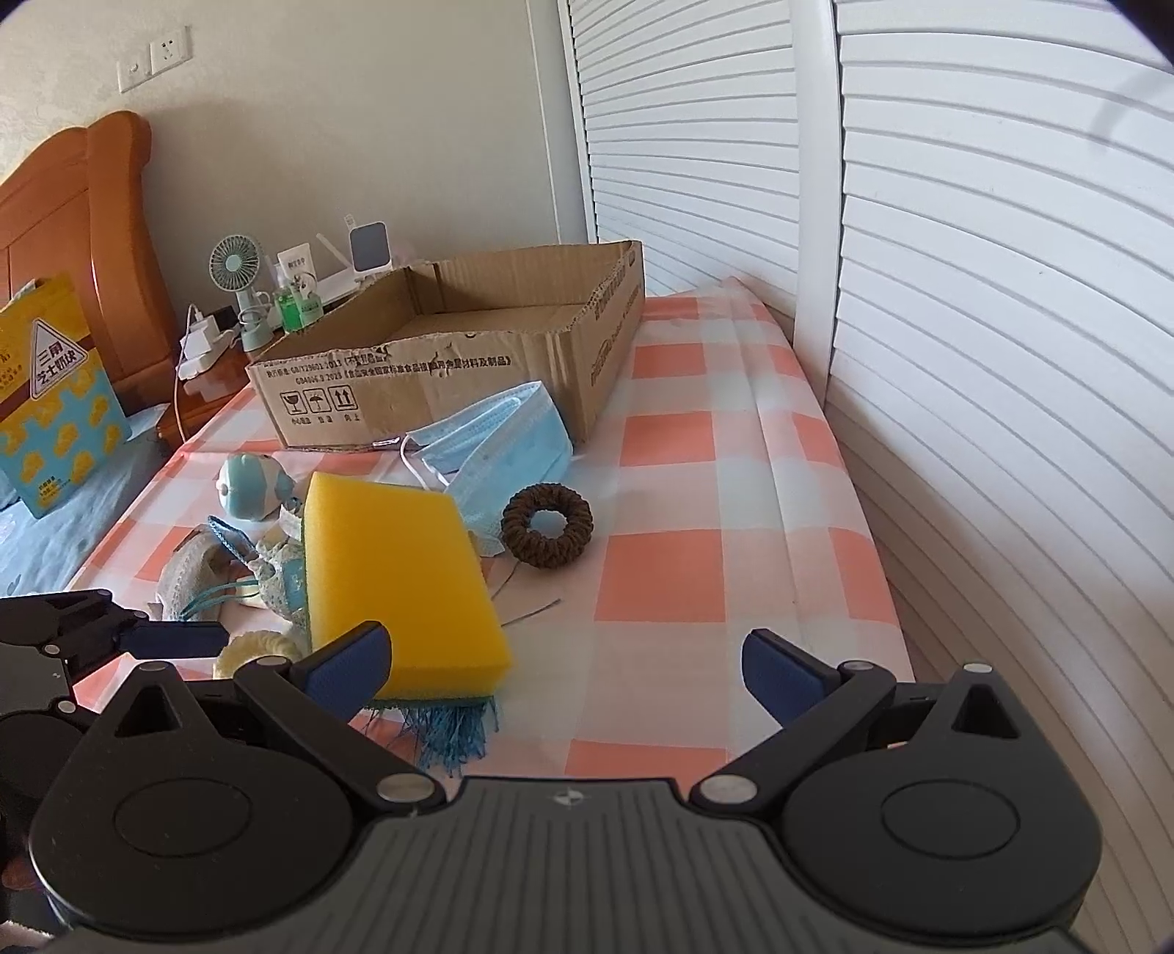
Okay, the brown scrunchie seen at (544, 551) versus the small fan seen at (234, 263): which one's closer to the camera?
That would be the brown scrunchie.
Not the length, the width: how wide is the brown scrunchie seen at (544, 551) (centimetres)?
I'd estimate 4.4 centimetres.
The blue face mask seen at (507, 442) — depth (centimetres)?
About 28.5 centimetres.
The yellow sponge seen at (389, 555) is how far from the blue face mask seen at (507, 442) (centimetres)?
The distance is about 10.7 centimetres.
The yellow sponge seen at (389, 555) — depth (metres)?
I'd say 0.198 metres.
